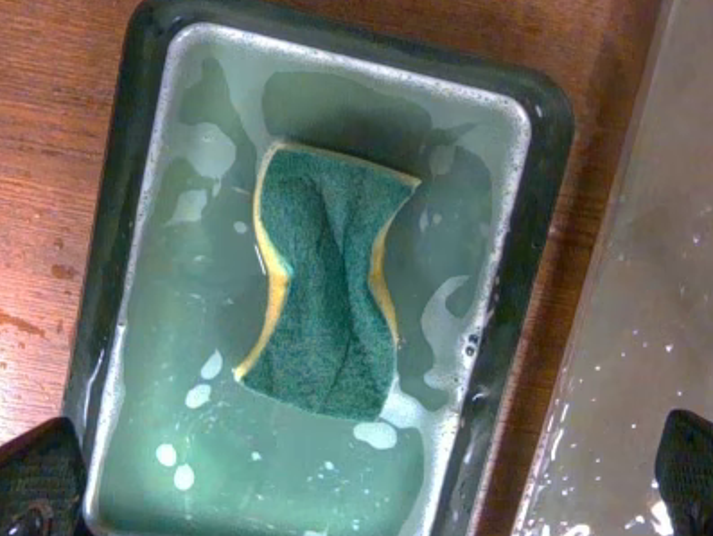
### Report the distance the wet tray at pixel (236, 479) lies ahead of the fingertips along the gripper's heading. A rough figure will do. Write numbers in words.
fourteen centimetres

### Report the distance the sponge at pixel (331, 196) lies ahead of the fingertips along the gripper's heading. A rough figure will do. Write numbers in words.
seventeen centimetres

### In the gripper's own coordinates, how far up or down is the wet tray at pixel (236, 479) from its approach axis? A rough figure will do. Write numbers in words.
seventeen centimetres down

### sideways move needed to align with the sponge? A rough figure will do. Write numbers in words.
two centimetres left

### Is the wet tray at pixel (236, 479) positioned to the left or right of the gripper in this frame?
left

